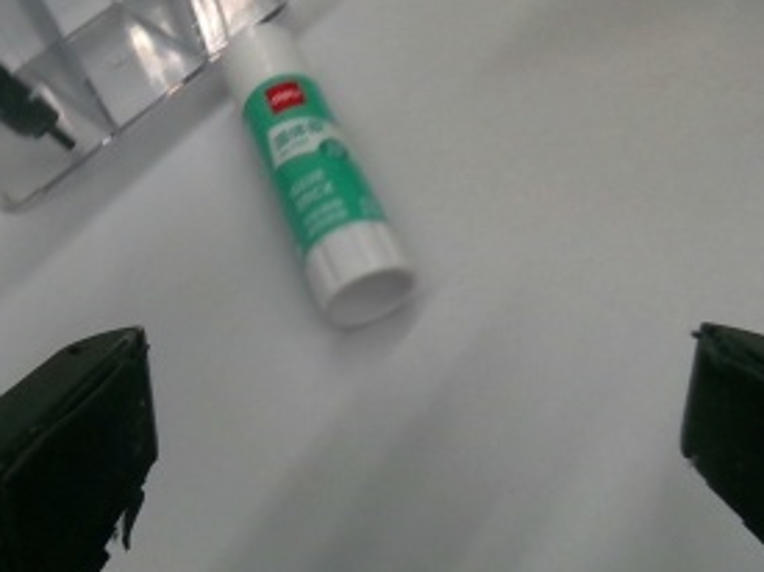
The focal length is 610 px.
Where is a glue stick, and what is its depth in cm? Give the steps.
Pixel: (331, 179)
Edges: (276, 189), (353, 156)
Apparent span = sqrt((353 - 276)^2 + (189 - 156)^2) = 84 px
Physical span ≈ 2.2 cm
Distance from the camera = focal length * physical span / apparent span = 610 * 2.2 / 84 = 16.0 cm
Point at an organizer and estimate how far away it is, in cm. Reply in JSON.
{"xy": [84, 79], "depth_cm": 20.6}
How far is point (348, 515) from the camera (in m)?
0.139
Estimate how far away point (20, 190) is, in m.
0.193
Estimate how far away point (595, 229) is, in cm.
16.9
